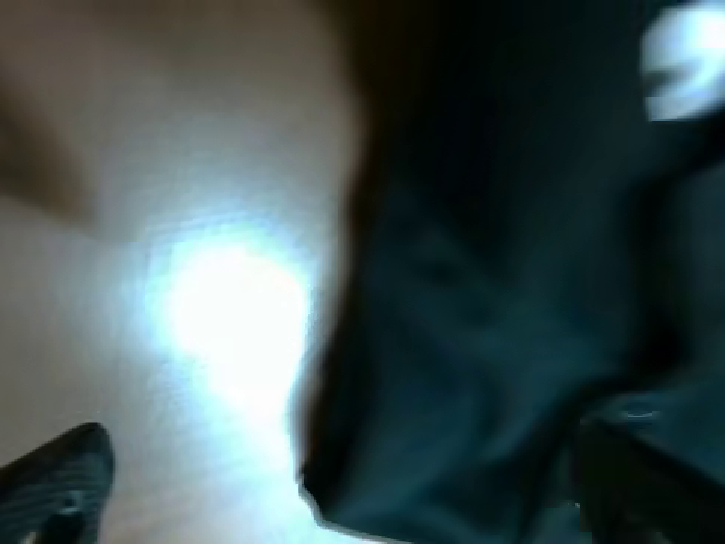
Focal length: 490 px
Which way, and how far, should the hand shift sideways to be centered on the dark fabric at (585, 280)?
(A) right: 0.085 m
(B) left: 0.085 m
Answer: A
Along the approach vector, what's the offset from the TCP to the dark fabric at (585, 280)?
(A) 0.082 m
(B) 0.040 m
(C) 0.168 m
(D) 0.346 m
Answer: A
